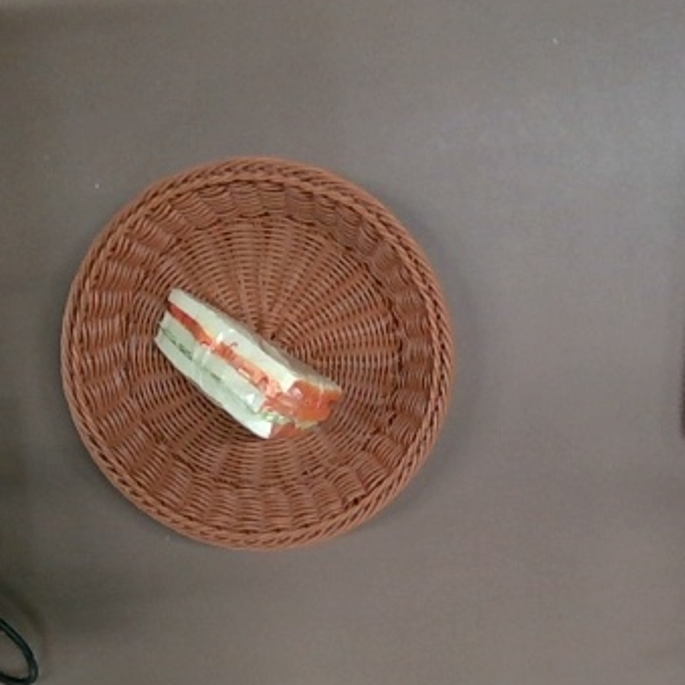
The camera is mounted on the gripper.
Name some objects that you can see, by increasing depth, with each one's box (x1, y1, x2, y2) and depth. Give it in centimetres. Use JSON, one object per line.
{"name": "wrapped sandwich", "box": [156, 289, 341, 438], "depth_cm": 52.4}
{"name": "round wicker basket", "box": [61, 158, 455, 550], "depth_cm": 60.7}

